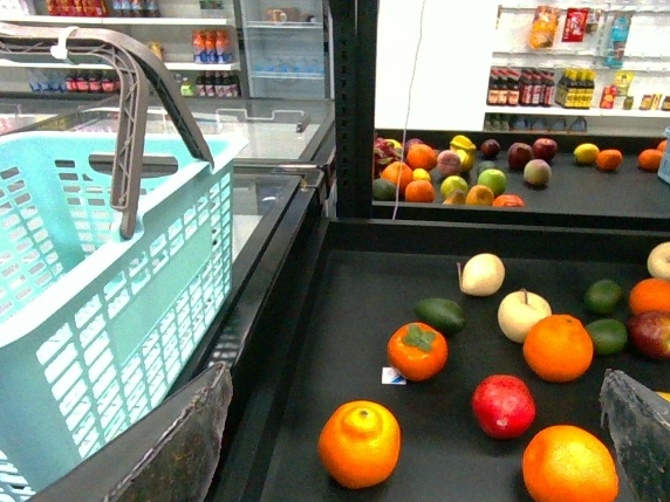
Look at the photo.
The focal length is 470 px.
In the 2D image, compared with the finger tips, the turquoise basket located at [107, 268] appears higher.
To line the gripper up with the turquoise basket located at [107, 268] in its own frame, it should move 17 centimetres to the left and 6 centimetres down.
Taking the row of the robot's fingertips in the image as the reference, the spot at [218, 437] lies below it.
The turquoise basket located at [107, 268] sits 25 centimetres from the gripper's fingertips.
